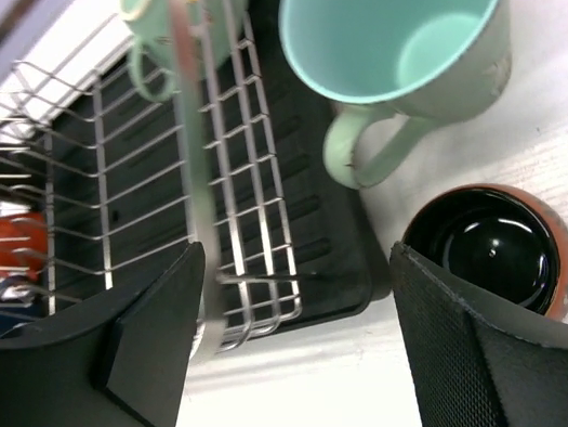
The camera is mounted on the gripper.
<question>Using a camera frame where z increases straight out from the lens, is the z value of the green cup at (394, 9) larger than that of the orange cup at (12, 242)?
a: yes b: no</question>
<answer>b</answer>
<question>If the green cup at (394, 9) swapped spots with whatever lies at the centre of the frame, would the green cup at (394, 9) head right or left?
a: left b: right</question>
<answer>a</answer>
<question>To approach the green cup at (394, 9) from the side facing the orange cup at (12, 242), do I come in from the left or right, in the camera view?
a: right b: left</question>
<answer>b</answer>
<question>Reading the photo row by row from the bottom, which of the green cup at (394, 9) or the orange cup at (12, 242) would you reach first?
a: the green cup b: the orange cup</question>
<answer>b</answer>
<question>Subtracting the camera distance of the orange cup at (12, 242) from that of the green cup at (394, 9), is the result negative or positive?
a: positive b: negative</question>
<answer>b</answer>
